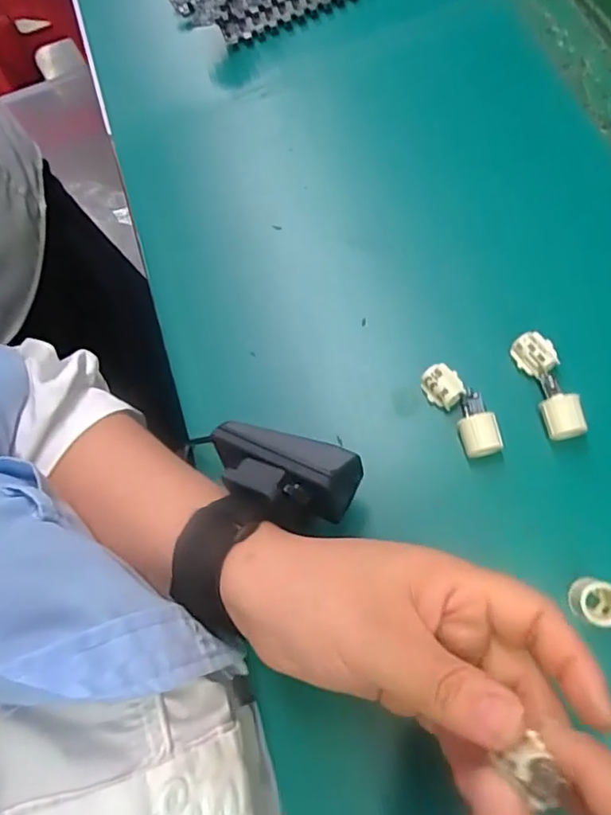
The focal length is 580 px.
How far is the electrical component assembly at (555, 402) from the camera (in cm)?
30.9
